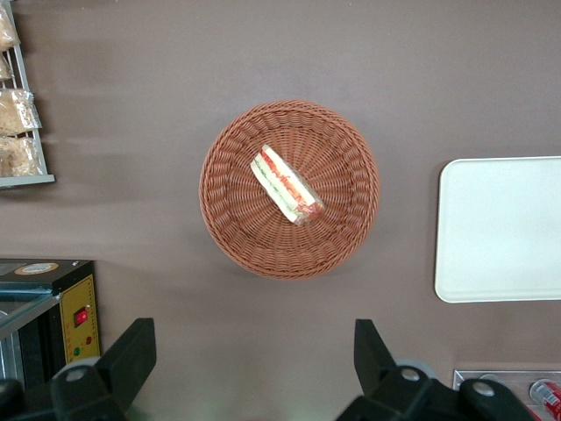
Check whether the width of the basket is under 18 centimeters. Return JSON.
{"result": false}

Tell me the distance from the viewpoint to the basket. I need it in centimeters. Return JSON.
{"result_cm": 58.0}

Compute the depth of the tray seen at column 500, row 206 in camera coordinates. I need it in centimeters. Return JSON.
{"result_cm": 61.0}

